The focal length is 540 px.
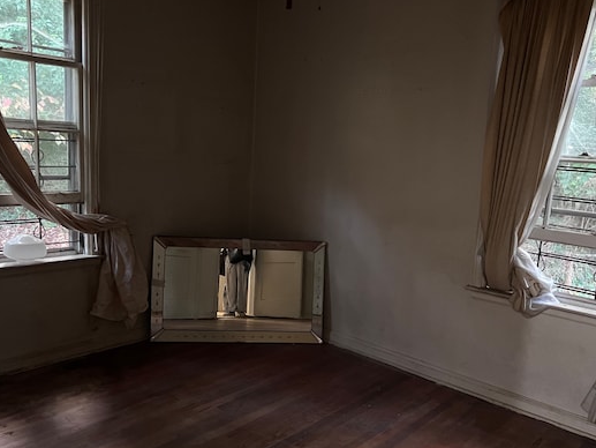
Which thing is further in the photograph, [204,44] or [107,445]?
[204,44]

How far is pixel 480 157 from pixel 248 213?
6.90 ft

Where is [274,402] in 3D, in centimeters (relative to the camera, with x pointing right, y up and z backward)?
(-14, -105, -315)

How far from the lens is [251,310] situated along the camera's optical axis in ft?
13.5

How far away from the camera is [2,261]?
333 cm

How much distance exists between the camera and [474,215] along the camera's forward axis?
10.9 feet

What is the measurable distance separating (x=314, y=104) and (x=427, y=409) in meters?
2.34

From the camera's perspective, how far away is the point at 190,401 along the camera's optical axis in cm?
311

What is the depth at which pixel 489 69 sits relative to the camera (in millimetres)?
3201

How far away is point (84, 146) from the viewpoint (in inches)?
140

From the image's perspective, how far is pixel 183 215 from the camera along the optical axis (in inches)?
165

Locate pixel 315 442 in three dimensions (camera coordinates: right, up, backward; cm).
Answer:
(9, -113, -274)

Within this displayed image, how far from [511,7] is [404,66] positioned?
77cm

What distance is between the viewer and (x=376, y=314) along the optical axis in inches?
153

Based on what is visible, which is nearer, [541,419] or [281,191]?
[541,419]

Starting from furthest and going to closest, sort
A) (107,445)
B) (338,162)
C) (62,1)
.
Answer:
(338,162)
(62,1)
(107,445)

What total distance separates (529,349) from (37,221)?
3131 mm

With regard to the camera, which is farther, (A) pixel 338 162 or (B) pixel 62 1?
(A) pixel 338 162

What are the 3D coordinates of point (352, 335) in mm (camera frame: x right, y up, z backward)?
(410, -842, -4048)

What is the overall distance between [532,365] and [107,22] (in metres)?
3.40

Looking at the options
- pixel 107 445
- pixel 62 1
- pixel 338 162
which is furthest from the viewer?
pixel 338 162

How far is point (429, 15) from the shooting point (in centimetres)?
346

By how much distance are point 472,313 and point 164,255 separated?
87.2 inches
